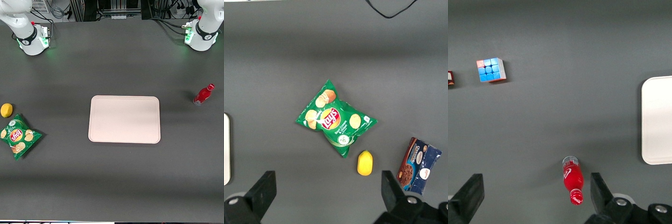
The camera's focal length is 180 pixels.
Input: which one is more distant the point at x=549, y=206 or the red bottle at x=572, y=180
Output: the point at x=549, y=206
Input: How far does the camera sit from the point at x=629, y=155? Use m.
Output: 0.583 m
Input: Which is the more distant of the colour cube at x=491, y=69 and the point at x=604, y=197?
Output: the colour cube at x=491, y=69
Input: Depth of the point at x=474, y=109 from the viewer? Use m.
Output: 0.545 m
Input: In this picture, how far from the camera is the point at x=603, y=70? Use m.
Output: 0.542 m
